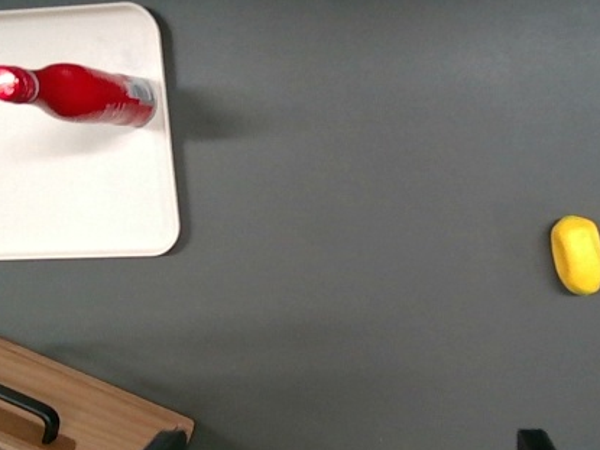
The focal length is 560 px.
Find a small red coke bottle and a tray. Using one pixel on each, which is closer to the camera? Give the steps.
Small red coke bottle: pixel (74, 93), depth: about 47.0 cm
Tray: pixel (16, 183), depth: about 62.2 cm
Depths: 47.0 < 62.2
Answer: small red coke bottle
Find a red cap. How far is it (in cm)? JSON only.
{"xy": [13, 83], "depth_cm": 41.8}
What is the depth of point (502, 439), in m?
0.632
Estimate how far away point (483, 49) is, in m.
0.559
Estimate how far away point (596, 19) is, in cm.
54.6
